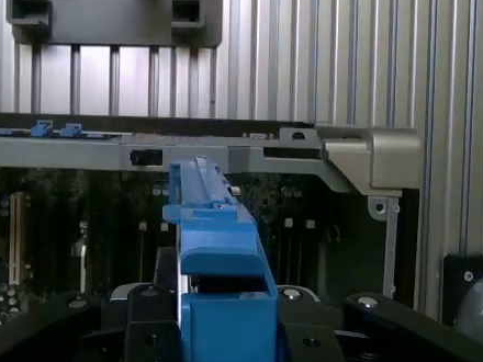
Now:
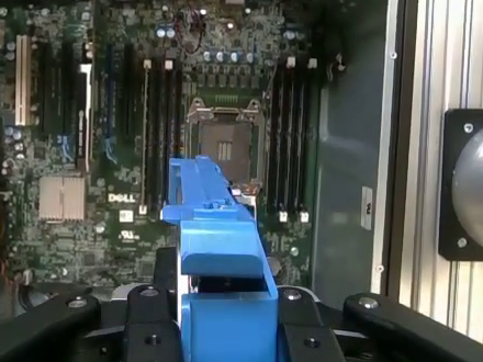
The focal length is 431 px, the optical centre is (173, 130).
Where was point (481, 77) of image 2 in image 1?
[480, 222]
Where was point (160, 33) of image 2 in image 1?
[156, 191]
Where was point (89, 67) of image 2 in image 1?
[83, 249]
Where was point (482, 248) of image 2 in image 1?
out of view
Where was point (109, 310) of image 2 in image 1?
on the gripper
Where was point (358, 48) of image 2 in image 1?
[356, 237]
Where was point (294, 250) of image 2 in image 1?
out of view
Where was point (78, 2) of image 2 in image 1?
hidden
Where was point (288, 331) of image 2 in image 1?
on the gripper
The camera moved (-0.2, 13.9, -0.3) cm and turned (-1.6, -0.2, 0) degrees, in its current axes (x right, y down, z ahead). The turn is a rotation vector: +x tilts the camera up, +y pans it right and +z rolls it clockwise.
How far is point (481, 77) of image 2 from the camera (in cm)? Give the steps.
Match in image 1: (480, 222)
Lens distortion: small
Without the rotation = (480, 222) rotated by (1.6, 0.2, 0) degrees = (481, 210)
Shift in y = 210 - 77 = 133 px
Pixels from centre = 210 - 130 = 80 px
Depth = (focal length × move down - pixels from centre × move ahead) / shift = (431 × 13.9 - 80 × (-0.3)) / 133 = (5990.9 - (-24)) / 133 = 6014.9 / 133 = 45.2 cm
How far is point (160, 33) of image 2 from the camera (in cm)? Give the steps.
Match in image 1: (156, 191)
Lens distortion: small
Without the rotation = (156, 191) rotated by (1.6, 0.2, 0) degrees = (158, 179)
Shift in y = 179 - 33 = 146 px
Pixels from centre = 179 - 130 = 49 px
Depth = (focal length × move down - pixels from centre × move ahead) / shift = (431 × 13.9 - 49 × (-0.3)) / 146 = (5990.9 - (-14.7)) / 146 = 6005.6 / 146 = 41.1 cm
